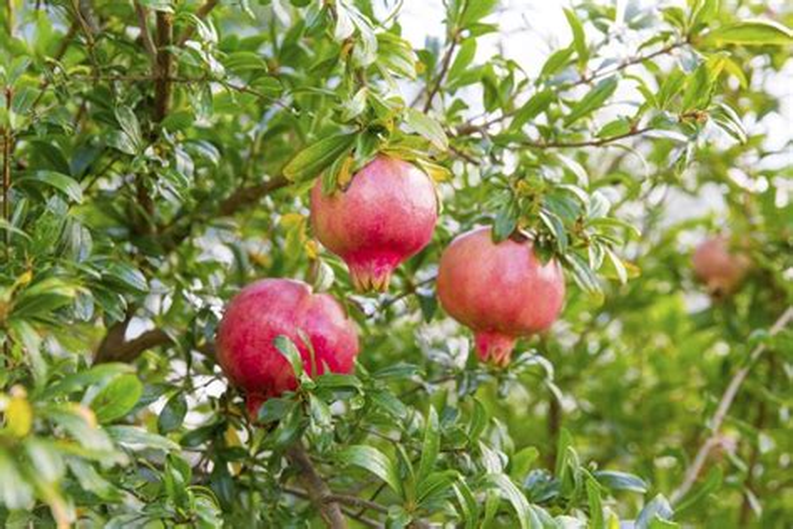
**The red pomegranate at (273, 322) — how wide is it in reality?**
9.1 cm

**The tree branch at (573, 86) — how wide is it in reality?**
0.6 cm

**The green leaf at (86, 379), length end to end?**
4.9 cm

